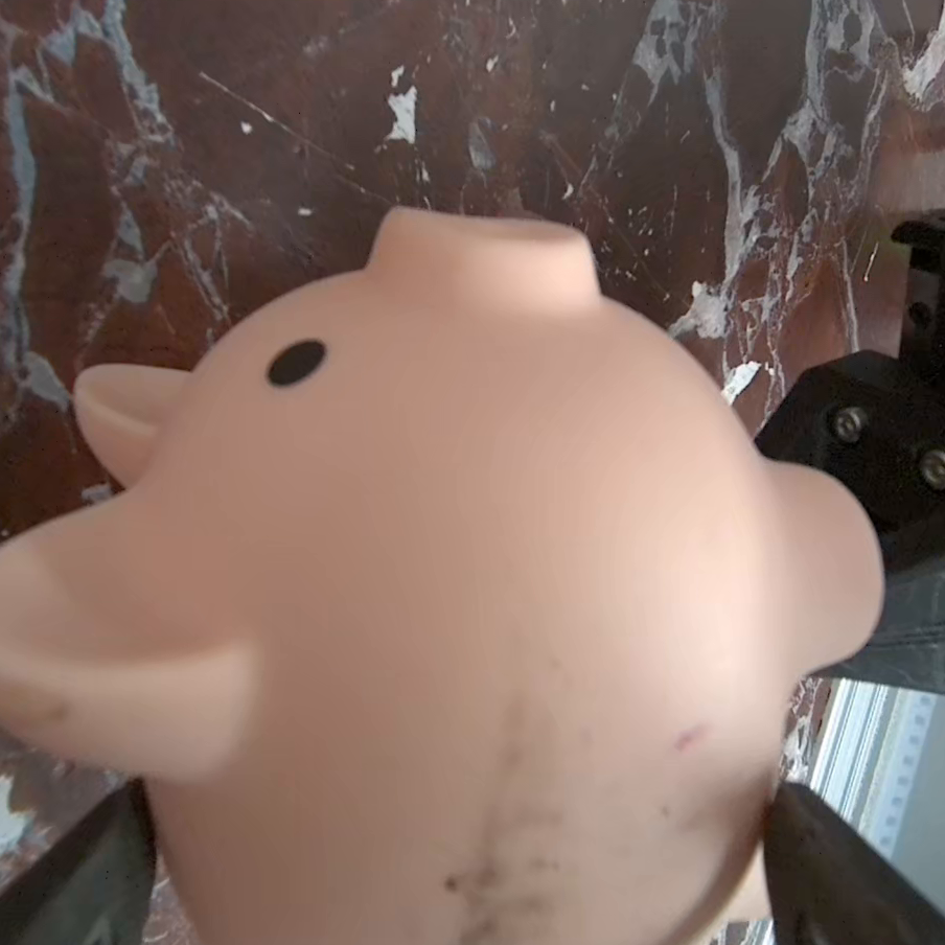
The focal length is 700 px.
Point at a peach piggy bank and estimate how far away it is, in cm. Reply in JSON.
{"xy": [452, 599], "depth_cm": 7.1}
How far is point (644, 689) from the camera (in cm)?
7.5
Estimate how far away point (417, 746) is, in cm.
7.1
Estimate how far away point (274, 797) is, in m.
0.073
